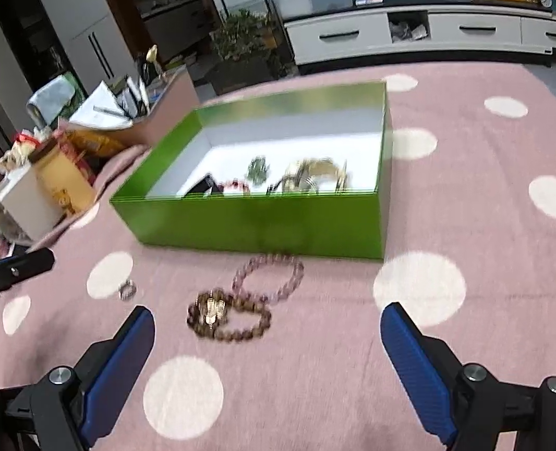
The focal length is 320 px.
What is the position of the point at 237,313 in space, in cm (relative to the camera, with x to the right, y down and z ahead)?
(-3.3, 7.3, 25.6)

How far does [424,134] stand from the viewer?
359 millimetres

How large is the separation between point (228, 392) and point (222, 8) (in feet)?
7.75

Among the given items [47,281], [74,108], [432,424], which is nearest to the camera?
[432,424]

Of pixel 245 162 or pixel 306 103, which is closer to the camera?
pixel 306 103

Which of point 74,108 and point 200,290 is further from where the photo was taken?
point 74,108

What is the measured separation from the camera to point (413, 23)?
4.895ft

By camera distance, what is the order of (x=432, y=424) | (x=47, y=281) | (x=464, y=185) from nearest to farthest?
(x=432, y=424) < (x=464, y=185) < (x=47, y=281)

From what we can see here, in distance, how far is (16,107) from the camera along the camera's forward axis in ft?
8.43

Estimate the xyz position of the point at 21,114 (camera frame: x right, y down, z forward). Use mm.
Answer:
(-2952, -1279, 2647)

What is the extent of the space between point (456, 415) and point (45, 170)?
570 millimetres

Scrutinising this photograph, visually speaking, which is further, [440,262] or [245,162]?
[245,162]

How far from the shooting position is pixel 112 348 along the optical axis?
0.266 feet

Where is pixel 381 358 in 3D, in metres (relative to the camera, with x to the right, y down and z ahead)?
(0.070, 0.090, 0.195)

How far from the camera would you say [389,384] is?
18.1cm

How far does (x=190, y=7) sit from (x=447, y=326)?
13.531 feet

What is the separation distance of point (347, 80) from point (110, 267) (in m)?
0.50

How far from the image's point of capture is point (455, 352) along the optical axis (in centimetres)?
18.0

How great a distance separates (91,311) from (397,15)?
198.5 cm

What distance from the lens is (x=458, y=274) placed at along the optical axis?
0.22 meters

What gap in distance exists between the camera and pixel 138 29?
226.4 centimetres

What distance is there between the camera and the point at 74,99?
64.5cm

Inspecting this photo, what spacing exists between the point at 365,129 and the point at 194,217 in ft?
0.79
